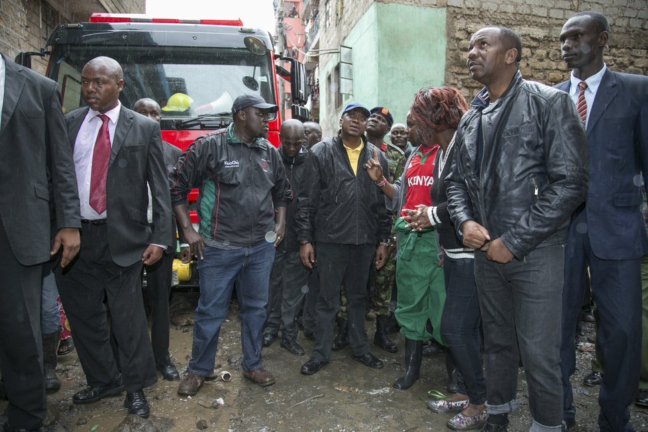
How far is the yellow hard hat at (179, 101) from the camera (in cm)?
503.9
